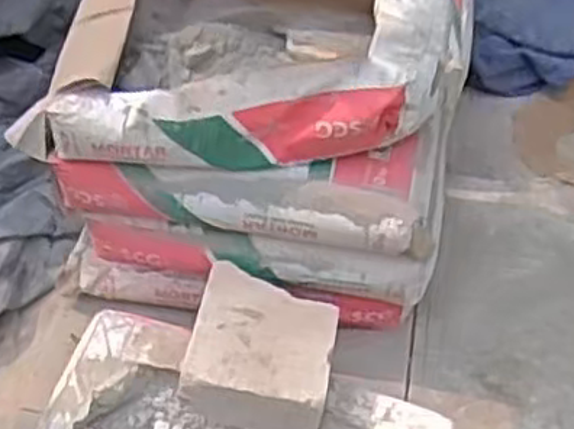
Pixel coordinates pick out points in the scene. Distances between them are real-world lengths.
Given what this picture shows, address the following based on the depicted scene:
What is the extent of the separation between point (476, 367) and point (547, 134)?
2.109 feet

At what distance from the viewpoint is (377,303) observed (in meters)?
1.49

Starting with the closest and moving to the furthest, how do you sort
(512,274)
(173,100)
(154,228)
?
1. (173,100)
2. (154,228)
3. (512,274)

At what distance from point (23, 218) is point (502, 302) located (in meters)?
0.92

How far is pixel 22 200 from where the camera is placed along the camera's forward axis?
1.80m

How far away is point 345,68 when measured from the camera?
4.095 ft

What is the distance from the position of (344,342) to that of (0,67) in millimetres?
910

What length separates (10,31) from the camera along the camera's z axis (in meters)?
1.77

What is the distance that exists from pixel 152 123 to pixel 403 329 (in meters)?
0.55

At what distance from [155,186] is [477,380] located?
1.963ft

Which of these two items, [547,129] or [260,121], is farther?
[547,129]

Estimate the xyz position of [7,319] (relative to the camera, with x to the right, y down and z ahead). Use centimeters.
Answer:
(-53.0, 19.9, 172.4)

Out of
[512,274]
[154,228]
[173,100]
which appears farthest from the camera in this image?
[512,274]

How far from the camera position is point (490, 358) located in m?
1.50

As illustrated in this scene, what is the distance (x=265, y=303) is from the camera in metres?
1.31

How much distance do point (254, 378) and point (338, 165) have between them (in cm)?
32.4

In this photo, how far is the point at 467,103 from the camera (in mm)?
1966

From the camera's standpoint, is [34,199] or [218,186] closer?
[218,186]

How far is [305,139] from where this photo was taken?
1.29 m

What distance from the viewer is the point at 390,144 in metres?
1.31

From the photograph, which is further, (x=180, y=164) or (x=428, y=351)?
(x=428, y=351)

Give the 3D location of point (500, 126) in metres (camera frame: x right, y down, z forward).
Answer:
(0.436, -0.178, 1.935)

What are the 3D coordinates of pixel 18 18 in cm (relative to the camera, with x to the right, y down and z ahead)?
(-51.8, -37.8, 178.3)
